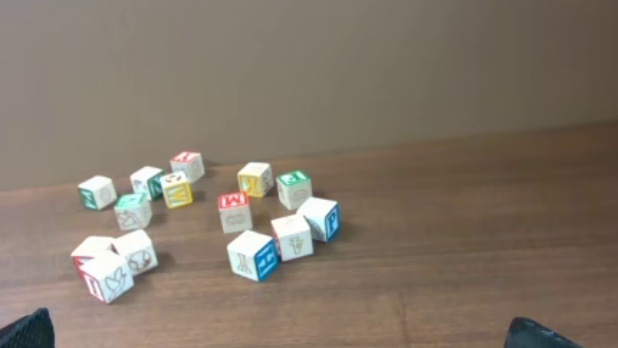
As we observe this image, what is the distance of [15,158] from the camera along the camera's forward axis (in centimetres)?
62.6

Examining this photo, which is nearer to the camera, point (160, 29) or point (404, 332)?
point (404, 332)

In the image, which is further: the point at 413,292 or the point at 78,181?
the point at 78,181

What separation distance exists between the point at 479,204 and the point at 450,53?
20.8 centimetres

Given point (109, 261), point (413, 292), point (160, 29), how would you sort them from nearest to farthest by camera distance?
point (413, 292) < point (109, 261) < point (160, 29)

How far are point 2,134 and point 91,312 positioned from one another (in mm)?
364

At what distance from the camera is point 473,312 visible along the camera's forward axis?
1.152 ft

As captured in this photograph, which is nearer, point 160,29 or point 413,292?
point 413,292

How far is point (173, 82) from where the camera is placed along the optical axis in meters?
0.59

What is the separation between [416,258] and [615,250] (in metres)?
0.16

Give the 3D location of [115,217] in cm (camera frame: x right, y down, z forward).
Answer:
(-22.9, 5.2, 53.8)

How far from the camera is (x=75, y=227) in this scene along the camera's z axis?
527 mm

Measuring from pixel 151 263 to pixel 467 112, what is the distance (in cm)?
43.5

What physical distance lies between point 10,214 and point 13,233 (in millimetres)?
56

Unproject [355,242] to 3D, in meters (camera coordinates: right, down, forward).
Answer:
(0.043, 0.064, 0.445)

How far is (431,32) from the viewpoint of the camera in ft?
1.88

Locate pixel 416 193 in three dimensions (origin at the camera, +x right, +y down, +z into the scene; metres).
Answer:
(0.115, 0.021, 0.514)

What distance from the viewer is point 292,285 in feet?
1.31

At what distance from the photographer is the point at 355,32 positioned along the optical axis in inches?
22.43

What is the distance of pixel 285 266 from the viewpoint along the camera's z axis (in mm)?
424

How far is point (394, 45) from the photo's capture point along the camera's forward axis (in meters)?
0.58

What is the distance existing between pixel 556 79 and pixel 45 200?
2.237 feet

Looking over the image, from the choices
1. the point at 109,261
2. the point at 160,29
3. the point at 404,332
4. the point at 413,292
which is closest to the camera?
the point at 404,332
